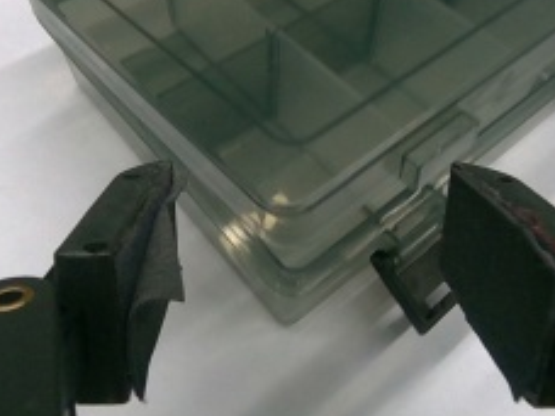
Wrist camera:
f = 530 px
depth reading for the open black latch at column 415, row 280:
0.14 m
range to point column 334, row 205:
0.11 m
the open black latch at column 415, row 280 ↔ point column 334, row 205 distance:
0.04 m
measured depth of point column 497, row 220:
0.08 m
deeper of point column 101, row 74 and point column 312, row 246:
Point column 101, row 74
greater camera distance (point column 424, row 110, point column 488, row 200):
Point column 424, row 110
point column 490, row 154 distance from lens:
0.18 m
